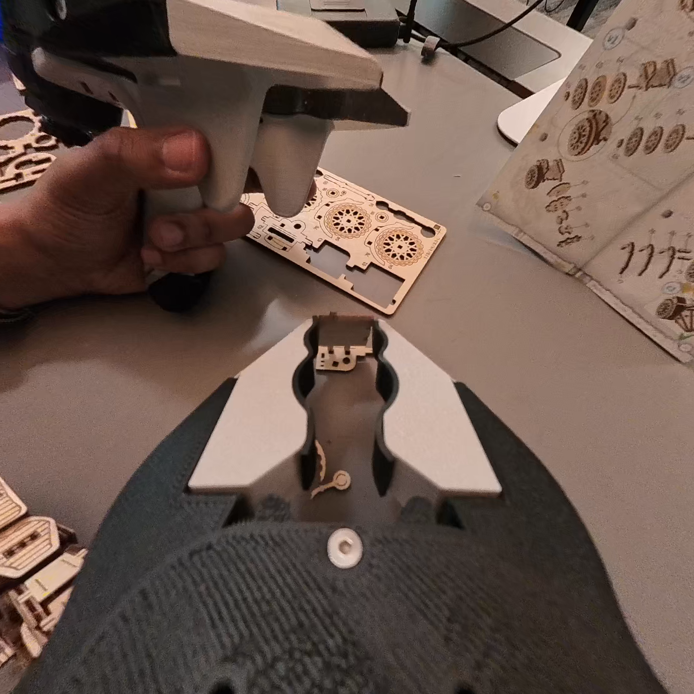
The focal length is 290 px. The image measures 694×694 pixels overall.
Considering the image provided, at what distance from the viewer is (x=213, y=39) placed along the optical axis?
0.277 feet

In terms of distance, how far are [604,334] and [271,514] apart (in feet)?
0.77

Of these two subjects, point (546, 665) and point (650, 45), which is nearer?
point (546, 665)

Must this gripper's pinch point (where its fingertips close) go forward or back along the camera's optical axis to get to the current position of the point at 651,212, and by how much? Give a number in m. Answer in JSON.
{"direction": "forward", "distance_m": 0.022}

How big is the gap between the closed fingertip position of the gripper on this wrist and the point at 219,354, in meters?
0.08

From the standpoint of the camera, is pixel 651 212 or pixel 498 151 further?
pixel 498 151

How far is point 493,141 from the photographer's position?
26.9 centimetres

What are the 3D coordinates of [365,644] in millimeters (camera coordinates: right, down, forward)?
(3, 41, 40)

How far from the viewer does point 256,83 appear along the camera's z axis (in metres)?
0.09

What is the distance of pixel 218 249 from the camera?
16.5 centimetres

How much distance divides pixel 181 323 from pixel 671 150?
29.5cm

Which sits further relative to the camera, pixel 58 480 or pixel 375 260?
pixel 375 260

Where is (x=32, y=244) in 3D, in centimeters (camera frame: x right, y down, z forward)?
(-15.3, -5.0, 14.2)

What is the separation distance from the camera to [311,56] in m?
0.08

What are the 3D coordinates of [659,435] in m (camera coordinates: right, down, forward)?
(0.180, 0.051, 0.168)

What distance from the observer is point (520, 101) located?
28.9 centimetres

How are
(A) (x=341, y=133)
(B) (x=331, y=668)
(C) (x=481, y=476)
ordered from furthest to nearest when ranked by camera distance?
1. (A) (x=341, y=133)
2. (C) (x=481, y=476)
3. (B) (x=331, y=668)

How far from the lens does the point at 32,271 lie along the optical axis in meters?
0.15

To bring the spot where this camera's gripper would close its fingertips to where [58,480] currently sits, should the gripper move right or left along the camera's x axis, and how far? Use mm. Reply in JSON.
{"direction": "left", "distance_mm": 143}

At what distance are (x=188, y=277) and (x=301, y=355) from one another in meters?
0.11

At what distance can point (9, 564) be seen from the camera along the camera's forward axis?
0.10 meters

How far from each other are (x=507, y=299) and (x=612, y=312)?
0.237 feet

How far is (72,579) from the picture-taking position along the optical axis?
10.0 centimetres

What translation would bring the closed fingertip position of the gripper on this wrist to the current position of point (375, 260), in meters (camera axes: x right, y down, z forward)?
(0.020, -0.046, 0.053)

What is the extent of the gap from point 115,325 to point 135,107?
4.63 inches

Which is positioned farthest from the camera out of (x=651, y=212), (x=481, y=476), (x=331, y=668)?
(x=651, y=212)

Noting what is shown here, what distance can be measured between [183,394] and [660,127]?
0.30m
